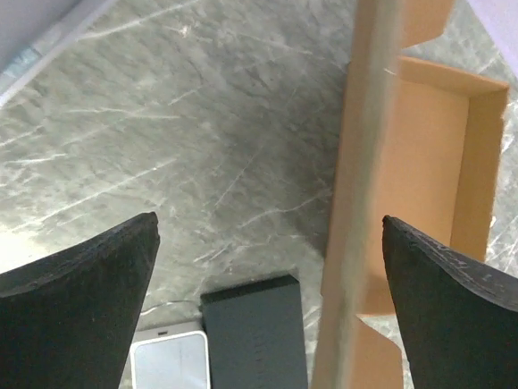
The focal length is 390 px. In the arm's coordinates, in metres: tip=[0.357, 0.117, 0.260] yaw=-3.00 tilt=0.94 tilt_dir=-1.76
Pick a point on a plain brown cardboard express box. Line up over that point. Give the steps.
Plain brown cardboard express box: at (429, 170)
Going straight down, the gripper lands at: (179, 189)
Offset right in the image ≈ 0.301 m
Offset up in the image ≈ 0.021 m
Image right, in the arm's axes = (cos(yaw), sin(yaw)) = (cos(-3.00), sin(-3.00)) = (-0.990, -0.141)
Image up, in the arm's axes = (-sin(yaw), cos(yaw)) = (0.141, -0.990)
Move = offset right × image right + offset up × image up = 0.301 × (-0.990, -0.141) + 0.021 × (0.141, -0.990) = (-0.295, -0.063) m
Goal = tip + move = (0.357, 0.117) + (-0.295, -0.063) = (0.062, 0.054) m
Length of the move = √((-0.295)² + (-0.063)²) = 0.302 m
Already lined up (within 0.02 m)? 0.302 ≥ 0.02, so no
